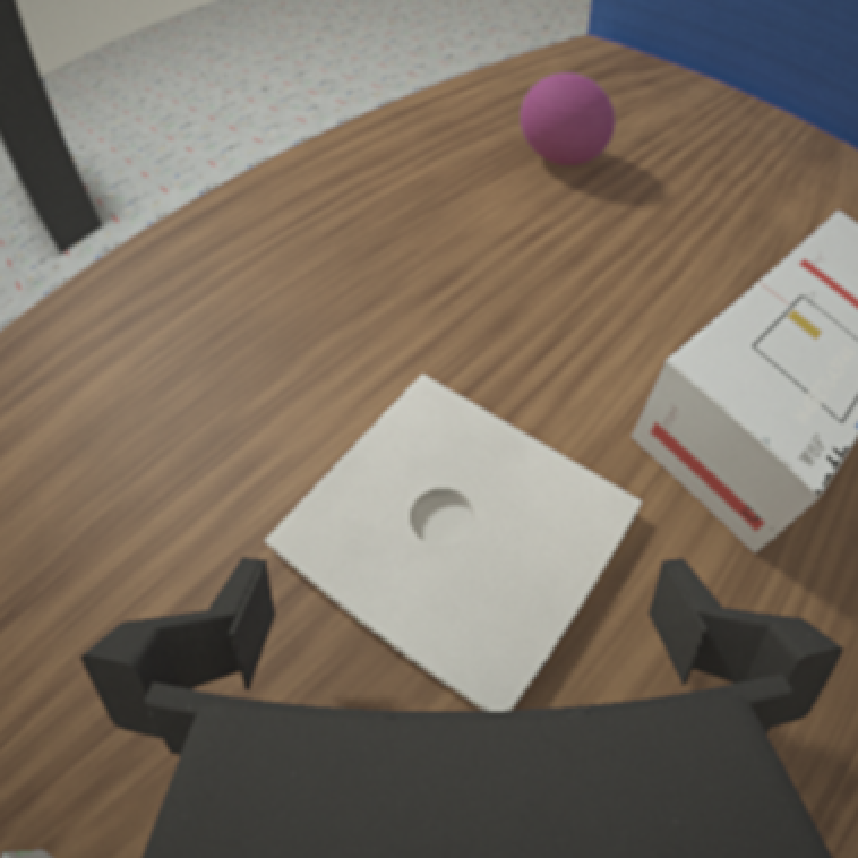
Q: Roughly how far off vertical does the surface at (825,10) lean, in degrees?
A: 0
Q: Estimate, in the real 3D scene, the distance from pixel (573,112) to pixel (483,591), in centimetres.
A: 25
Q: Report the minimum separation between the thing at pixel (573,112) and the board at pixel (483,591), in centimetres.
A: 17
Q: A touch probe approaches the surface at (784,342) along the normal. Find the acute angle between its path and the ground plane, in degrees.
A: 90
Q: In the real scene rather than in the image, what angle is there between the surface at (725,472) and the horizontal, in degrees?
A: 90
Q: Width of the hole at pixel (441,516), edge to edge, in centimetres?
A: 2
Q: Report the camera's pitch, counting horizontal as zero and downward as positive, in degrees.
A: 57
